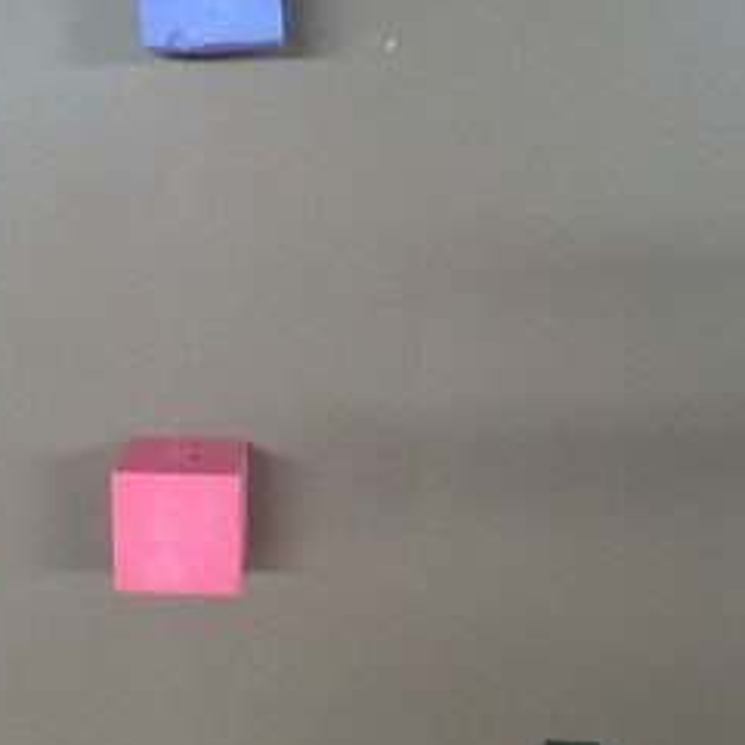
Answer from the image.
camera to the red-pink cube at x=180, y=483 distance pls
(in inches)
around 21.8 in
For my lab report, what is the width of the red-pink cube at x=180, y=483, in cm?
around 6.2 cm
